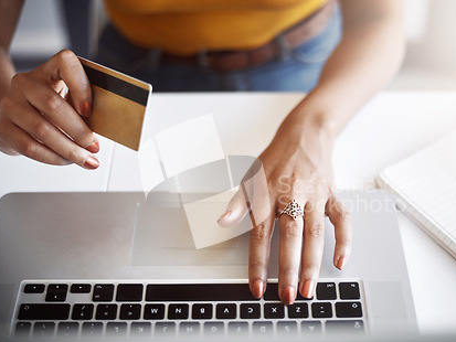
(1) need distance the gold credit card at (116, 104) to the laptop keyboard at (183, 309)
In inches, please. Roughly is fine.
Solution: 7 in
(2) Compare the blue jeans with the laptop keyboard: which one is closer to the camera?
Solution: the laptop keyboard
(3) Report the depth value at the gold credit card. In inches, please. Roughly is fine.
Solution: 21 in
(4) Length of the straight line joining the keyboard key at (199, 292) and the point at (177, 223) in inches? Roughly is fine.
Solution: 3 in
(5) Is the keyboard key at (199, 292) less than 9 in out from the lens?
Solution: no
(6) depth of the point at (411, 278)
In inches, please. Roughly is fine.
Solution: 23 in
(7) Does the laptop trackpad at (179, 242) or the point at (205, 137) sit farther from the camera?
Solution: the point at (205, 137)
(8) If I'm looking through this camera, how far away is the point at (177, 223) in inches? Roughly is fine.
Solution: 24 in
